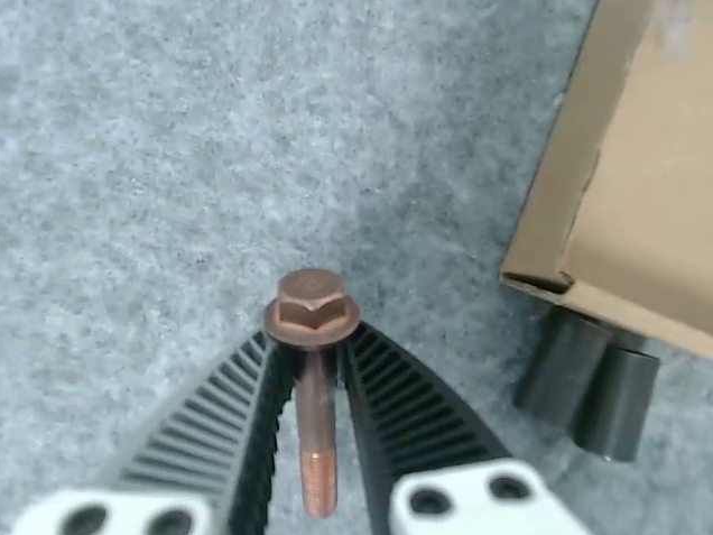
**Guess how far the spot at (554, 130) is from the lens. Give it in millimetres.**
173 mm.

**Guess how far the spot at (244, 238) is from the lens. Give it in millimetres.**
161 mm.

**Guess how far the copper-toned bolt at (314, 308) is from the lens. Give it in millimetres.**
108 mm.

